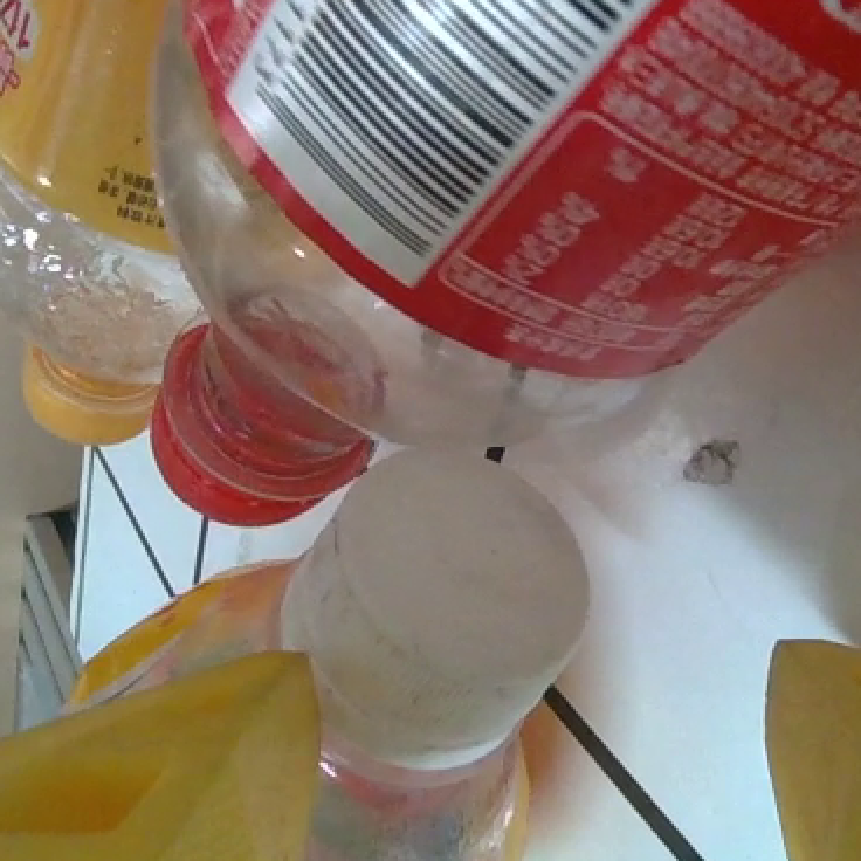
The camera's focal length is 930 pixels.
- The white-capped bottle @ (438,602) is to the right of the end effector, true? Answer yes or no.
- no
